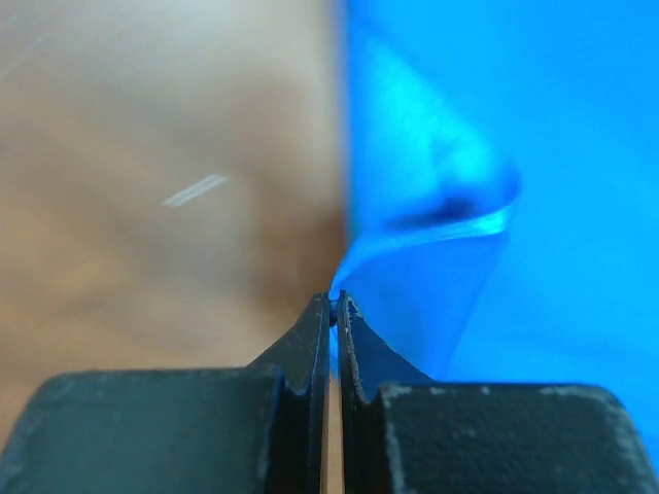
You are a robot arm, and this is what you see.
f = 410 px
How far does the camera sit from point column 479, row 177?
The distance from the camera to point column 479, row 177 is 7 inches.

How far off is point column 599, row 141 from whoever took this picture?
Point column 599, row 141 sits 7 inches from the camera.

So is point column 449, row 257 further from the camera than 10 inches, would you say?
No.

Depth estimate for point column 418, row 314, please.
Relative to the camera, point column 418, row 314 sits at a depth of 8 inches.

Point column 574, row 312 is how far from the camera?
The distance from the camera to point column 574, row 312 is 8 inches.

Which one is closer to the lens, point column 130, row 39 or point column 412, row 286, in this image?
Between point column 130, row 39 and point column 412, row 286, the one closer to the camera is point column 130, row 39.

